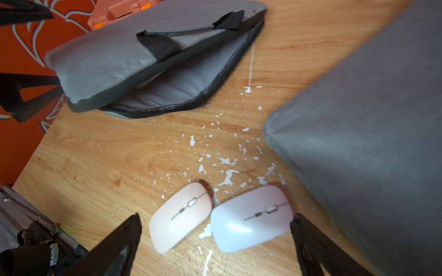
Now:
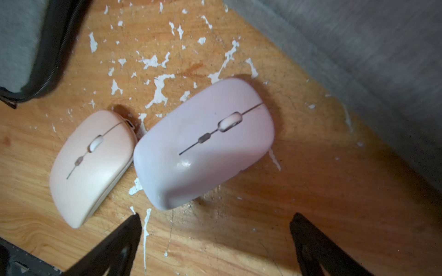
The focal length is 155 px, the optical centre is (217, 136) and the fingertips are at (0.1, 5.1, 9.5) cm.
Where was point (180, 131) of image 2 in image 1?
[246, 208]
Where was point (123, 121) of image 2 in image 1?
[206, 191]
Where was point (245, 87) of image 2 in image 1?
[279, 192]
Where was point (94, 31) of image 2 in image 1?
[194, 135]
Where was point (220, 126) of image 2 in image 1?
[266, 210]
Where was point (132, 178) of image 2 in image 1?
[203, 227]
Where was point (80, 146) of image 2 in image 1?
[182, 201]
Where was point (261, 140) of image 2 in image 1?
[286, 221]
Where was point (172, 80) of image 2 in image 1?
[236, 174]
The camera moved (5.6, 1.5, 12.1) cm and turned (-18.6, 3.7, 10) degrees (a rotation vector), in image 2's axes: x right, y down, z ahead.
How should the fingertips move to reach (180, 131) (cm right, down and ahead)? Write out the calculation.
Same point in image 1: (246, 208)
Lens distortion: small
With the camera's turn undone = (246, 208) rotated by (18.6, -3.7, -10) degrees = (241, 148)
Parallax in x = 241 - 180 = 61 px
Pixels from centre = 241 - 217 = 24 px
Depth = (focal length * move right - pixels from centre * move ahead) / parallax = (155 * 5.6 - 24 * 12.1) / 61 = (868 - 290.4) / 61 = 577.6 / 61 = 9.5 cm
Right of the camera = (x - centre x) * depth / focal length = (180 - 217) * 9.5 / 155 = -2.3 cm
Down from the camera = (y - centre y) * depth / focal length = (131 - 136) * 9.5 / 155 = -0.3 cm
Offset = (right, down, depth) - fingertips = (-2.3, -0.3, 9.5) - (0.1, 5.1, 9.5) = (-2.4, -5.4, 0.0) cm
Is that point where the fingertips would close? no
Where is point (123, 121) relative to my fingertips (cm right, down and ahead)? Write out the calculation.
Same point in image 1: (206, 191)
Lens distortion: small
With the camera's turn undone = (206, 191) rotated by (18.6, -3.7, -10) degrees = (202, 141)
Parallax in x = 202 - 123 = 79 px
Pixels from centre = 202 - 217 = -15 px
Depth = (focal length * move right - pixels from centre * move ahead) / parallax = (155 * 5.6 - (-15) * 12.1) / 79 = (868 - (-181.5)) / 79 = 1049.5 / 79 = 13.3 cm
Right of the camera = (x - centre x) * depth / focal length = (123 - 217) * 13.3 / 155 = -8.1 cm
Down from the camera = (y - centre y) * depth / focal length = (121 - 136) * 13.3 / 155 = -1.3 cm
Offset = (right, down, depth) - fingertips = (-8.1, -1.3, 13.3) - (0.1, 5.1, 9.5) = (-8.2, -6.4, 3.8) cm
Is that point where the fingertips would close? no
